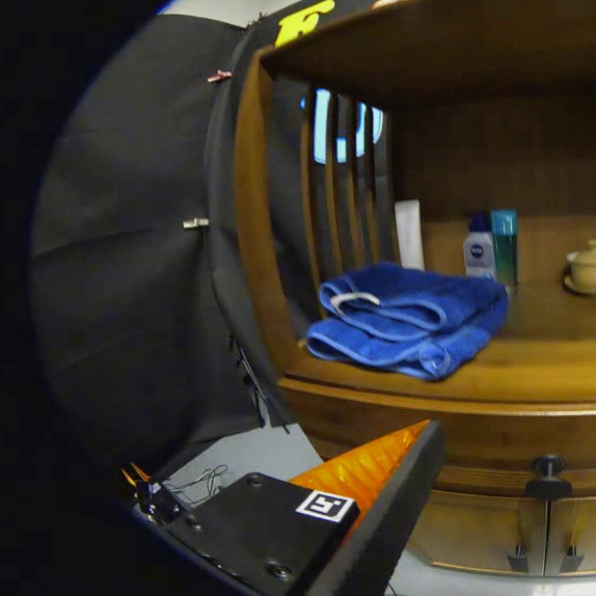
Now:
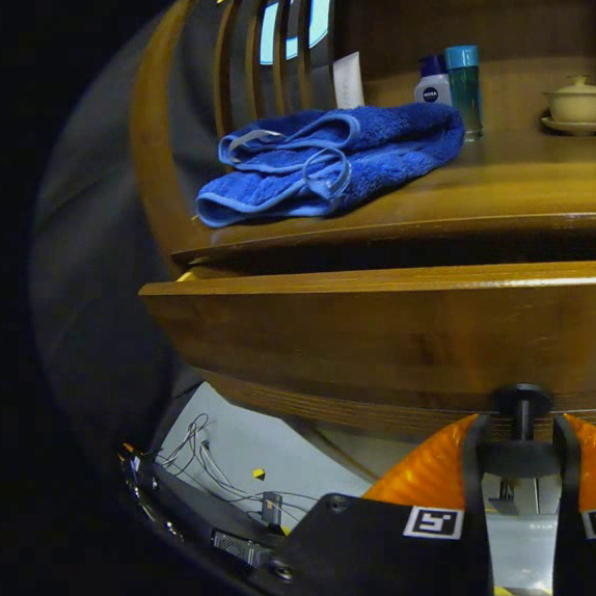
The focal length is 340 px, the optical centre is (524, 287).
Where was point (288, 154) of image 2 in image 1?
[388, 322]
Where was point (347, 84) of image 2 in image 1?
[409, 229]
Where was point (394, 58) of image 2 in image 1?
[444, 199]
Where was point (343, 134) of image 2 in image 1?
[432, 318]
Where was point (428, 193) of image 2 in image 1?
[492, 370]
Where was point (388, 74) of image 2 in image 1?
[441, 218]
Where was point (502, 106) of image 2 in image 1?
[533, 257]
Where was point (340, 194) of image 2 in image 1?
[440, 371]
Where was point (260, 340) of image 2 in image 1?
hidden
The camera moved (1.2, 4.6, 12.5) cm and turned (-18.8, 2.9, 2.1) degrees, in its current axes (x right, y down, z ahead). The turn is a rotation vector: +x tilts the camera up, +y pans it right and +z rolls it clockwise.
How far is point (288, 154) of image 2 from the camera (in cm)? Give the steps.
Match in image 1: (388, 322)
Lens distortion: too large to triangulate
Depth by eye: about 16.9 cm
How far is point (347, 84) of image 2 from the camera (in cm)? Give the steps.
Match in image 1: (409, 229)
Lens distortion: too large to triangulate
Depth by eye: about 30.1 cm
